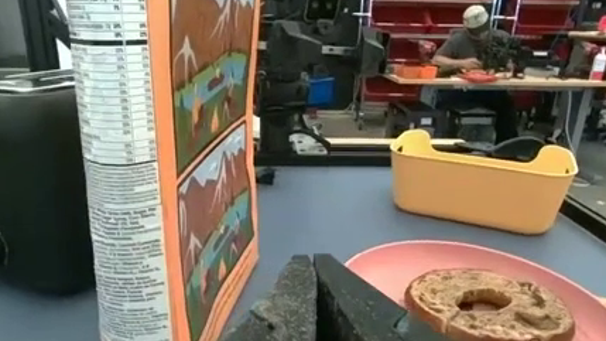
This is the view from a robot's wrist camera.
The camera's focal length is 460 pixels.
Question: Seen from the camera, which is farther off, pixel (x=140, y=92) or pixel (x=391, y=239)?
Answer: pixel (x=391, y=239)

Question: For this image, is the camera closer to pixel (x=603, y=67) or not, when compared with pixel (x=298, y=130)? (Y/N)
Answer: N.

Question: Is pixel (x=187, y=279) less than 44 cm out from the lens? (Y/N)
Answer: Y.

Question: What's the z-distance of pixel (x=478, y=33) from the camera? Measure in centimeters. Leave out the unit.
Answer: 312.8

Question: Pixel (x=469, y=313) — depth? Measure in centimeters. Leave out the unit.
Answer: 32.1

